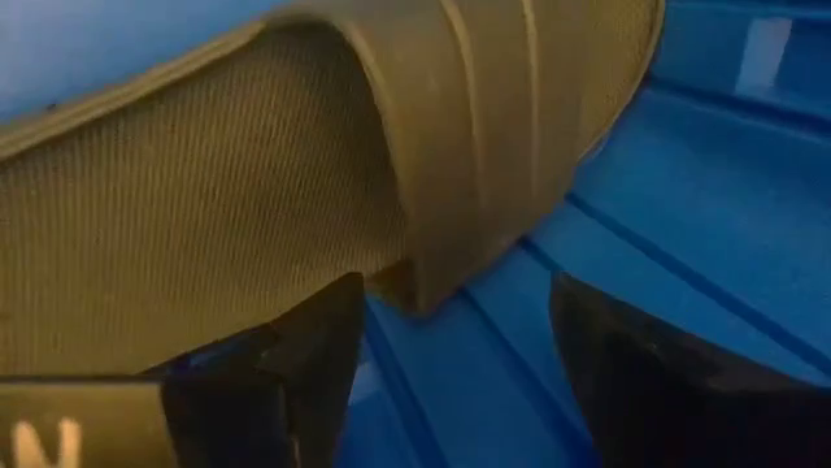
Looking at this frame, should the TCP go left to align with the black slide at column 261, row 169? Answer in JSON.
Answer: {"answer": true}
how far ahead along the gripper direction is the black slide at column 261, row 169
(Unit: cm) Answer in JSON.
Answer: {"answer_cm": 2.1}
